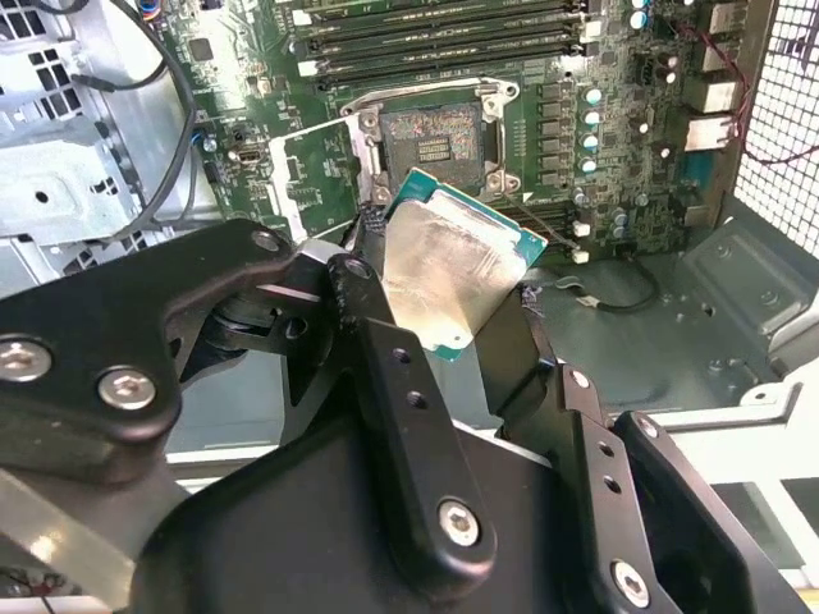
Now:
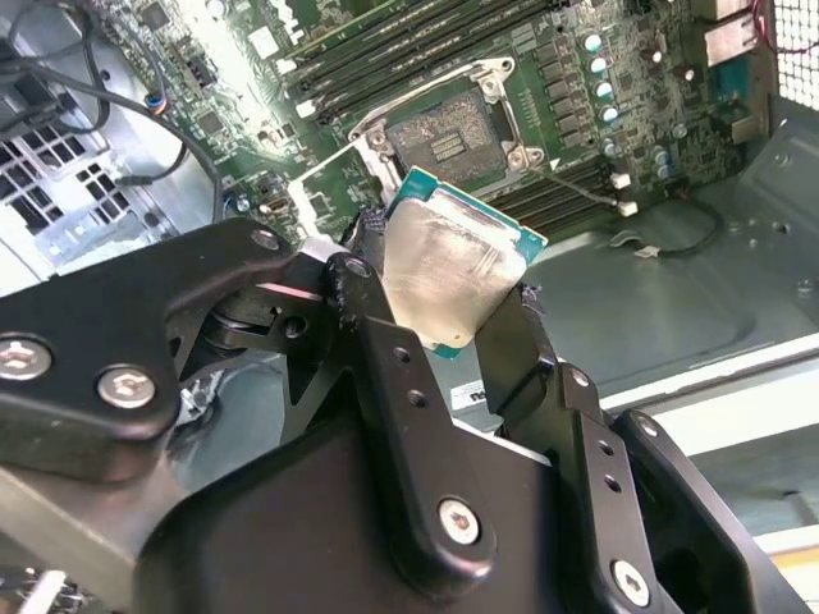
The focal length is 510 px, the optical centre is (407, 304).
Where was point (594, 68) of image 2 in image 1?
[587, 119]
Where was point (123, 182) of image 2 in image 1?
[80, 80]
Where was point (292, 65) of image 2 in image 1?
[307, 20]
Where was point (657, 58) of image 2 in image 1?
[643, 129]
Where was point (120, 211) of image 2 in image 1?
[69, 110]
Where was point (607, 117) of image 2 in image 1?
[585, 167]
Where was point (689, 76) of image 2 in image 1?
[664, 153]
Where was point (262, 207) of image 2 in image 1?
[231, 154]
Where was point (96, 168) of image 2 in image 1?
[53, 55]
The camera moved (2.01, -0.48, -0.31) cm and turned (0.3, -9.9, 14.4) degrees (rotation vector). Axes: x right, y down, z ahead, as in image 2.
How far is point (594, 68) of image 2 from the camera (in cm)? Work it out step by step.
In image 1: (587, 119)
Lens distortion: small
With the camera's turn undone = (587, 119) rotated by (-0.3, 9.9, -14.4) degrees = (635, 56)
Disparity in x = 635 − 594 = 41 px
Pixels from centre = 635 − 407 = 228 px
Depth = (focal length × move right − pixels from centre × move ahead) / disparity = (510 × 2.01 − 228 × (-0.31)) / 41 = (1025.1 − (-70.68)) / 41 = 1095.78 / 41 = 26.7 cm
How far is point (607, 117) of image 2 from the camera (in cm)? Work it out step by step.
In image 1: (585, 167)
Lens distortion: small
With the camera's turn undone = (585, 167) rotated by (-0.3, 9.9, -14.4) degrees = (646, 106)
Disparity in x = 646 − 607 = 39 px
Pixels from centre = 646 − 407 = 239 px
Depth = (focal length × move right − pixels from centre × move ahead) / disparity = (510 × 2.01 − 239 × (-0.31)) / 39 = (1025.1 − (-74.09)) / 39 = 1099.19 / 39 = 28.2 cm
